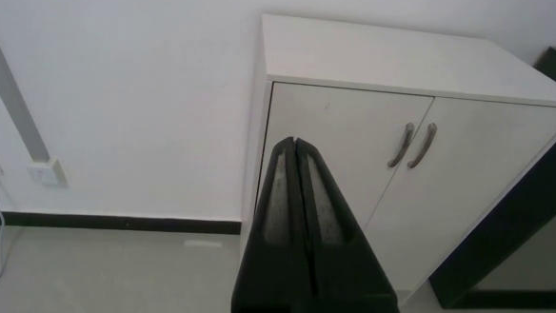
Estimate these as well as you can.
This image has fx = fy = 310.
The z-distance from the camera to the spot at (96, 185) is 900 millimetres.
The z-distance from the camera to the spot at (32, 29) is 608 millimetres.
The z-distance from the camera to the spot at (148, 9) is 602 millimetres.
